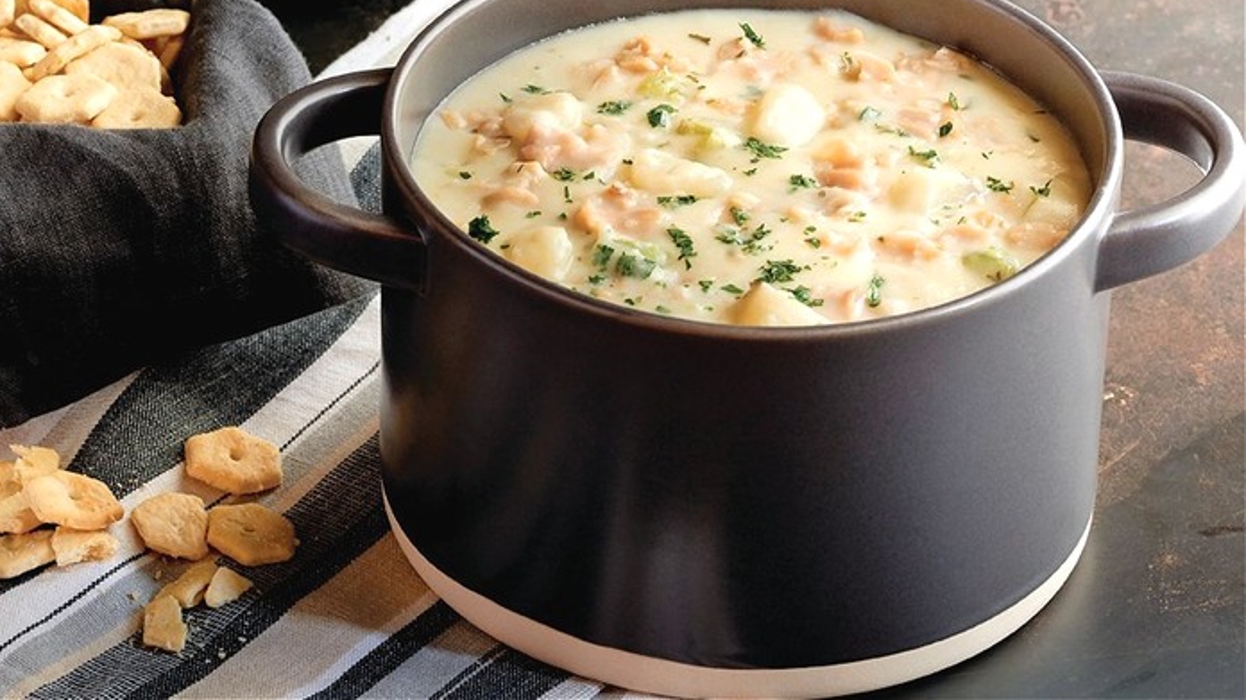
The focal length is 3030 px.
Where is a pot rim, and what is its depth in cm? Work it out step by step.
Position in the image: (724, 330)
Edge pixels: (385, 126), (1121, 158)
Size in the image = sqrt((1121 - 385)**2 + (158 - 126)**2) = 737 px
True size ~ 16.9 cm
Distance from the camera = focal length * true size / size in the image = 3030 * 16.9 / 737 = 69.5 cm
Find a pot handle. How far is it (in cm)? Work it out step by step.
Position in the image: (315, 210)
Edge pixels: (294, 92), (367, 278)
Size in the image = sqrt((367 - 294)**2 + (278 - 92)**2) = 200 px
True size ~ 4.6 cm
Distance from the camera = focal length * true size / size in the image = 3030 * 4.6 / 200 = 69.7 cm
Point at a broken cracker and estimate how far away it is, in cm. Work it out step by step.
Position in the image: (72, 500)
Edge pixels: (24, 489), (124, 512)
Size in the image = sqrt((124 - 24)**2 + (512 - 489)**2) = 103 px
True size ~ 2.6 cm
Distance from the camera = focal length * true size / size in the image = 3030 * 2.6 / 103 = 76.5 cm
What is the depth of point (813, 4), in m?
0.802
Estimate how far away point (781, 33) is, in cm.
79.9
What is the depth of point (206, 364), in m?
0.830
